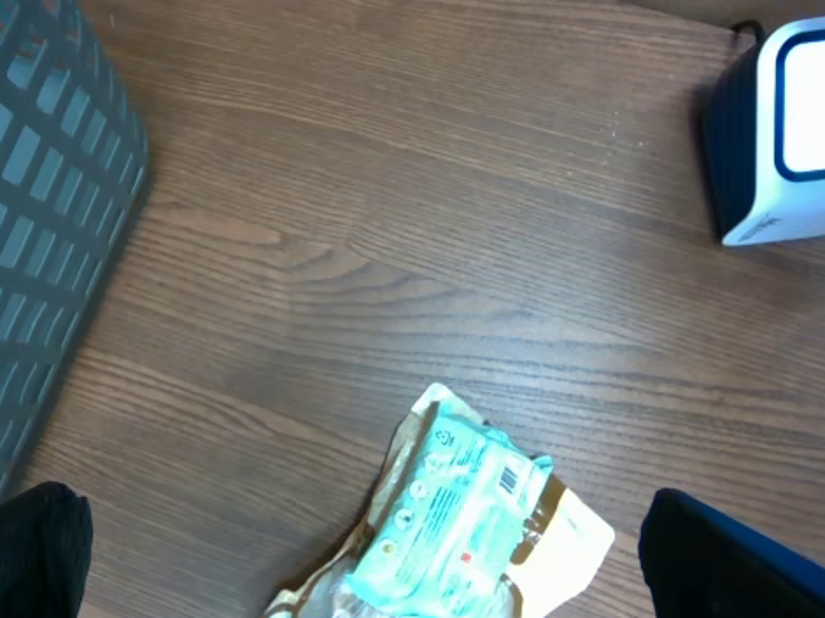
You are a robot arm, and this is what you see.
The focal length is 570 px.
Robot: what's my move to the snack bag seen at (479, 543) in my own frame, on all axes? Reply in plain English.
7.3 cm right, 19.4 cm down and 17.1 cm forward, relative to the hand.
